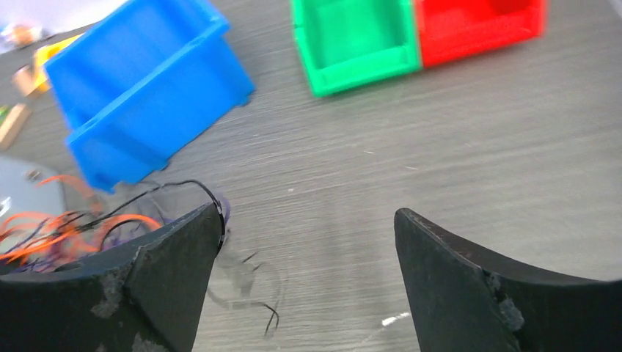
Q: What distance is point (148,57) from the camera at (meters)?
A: 0.435 m.
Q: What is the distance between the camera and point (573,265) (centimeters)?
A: 26.0 cm.
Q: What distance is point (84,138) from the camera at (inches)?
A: 12.5 in.
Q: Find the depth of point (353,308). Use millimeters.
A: 292 mm.
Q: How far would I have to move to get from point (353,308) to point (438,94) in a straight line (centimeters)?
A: 24.5 cm.
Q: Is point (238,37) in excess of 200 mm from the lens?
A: Yes.
